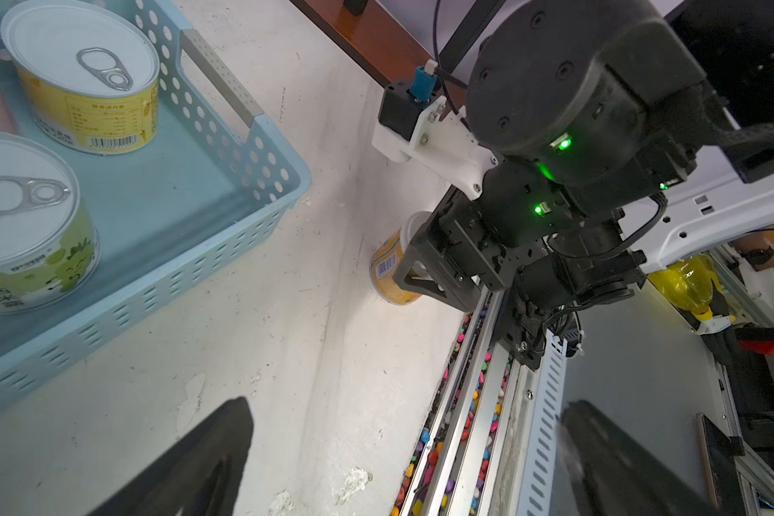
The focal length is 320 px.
> Project the fingertip-to-light blue basket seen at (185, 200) vector onto the approach axis: how long is it (centimeters)? Use a full sentence.
The along-axis distance from the fingertips to the light blue basket works out to 18.9 cm.
> What distance along the pointing axis separates the jaws from the can seen at (86, 62) (centimeters)? Use a full sentence.
Measured along the approach axis, the fingertips are short of the can seen at (86, 62) by 17.6 cm.
> Do I correct left or right to get aligned with the light blue basket? Use a full sentence.
Relative to the end effector, the light blue basket falls on the left.
> The can seen at (86, 62): lateral and vertical shift needed to align the TCP (centimeters)? Use a full sentence.
For the TCP to aim directly at the can seen at (86, 62), the required in-plane correction is 21.3 cm to the left and 8.7 cm up.
